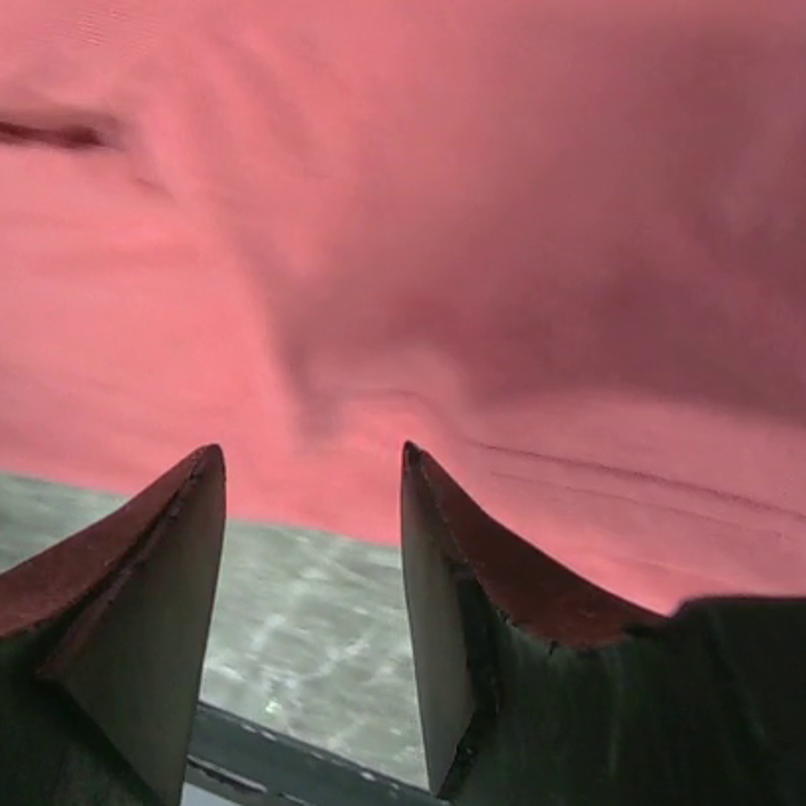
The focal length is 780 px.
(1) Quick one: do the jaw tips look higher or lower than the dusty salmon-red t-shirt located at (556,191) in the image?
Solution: Lower.
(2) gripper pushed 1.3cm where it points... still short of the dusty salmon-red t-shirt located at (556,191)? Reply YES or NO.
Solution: YES.
